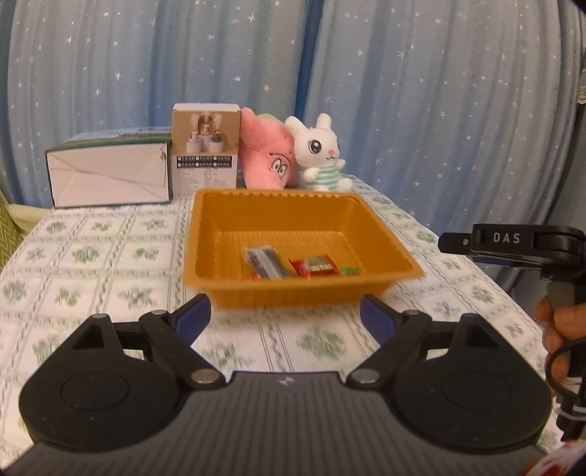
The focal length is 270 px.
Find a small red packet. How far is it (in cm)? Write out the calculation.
Position in the image: (320, 265)
Endpoints: (293, 267), (335, 264)
Apparent size = sqrt((335 - 293)^2 + (267 - 264)^2) = 42 px
Actual size ≈ 5.3 cm
Depth = focal length * actual size / apparent size = 270 * 5.3 / 42 = 34.1 cm
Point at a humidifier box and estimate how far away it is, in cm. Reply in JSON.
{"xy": [204, 131], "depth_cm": 47.3}
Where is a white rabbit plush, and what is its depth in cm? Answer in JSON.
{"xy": [316, 144], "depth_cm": 53.1}
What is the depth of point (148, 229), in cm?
41.3
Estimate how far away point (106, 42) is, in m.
0.551
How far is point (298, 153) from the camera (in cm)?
54.1
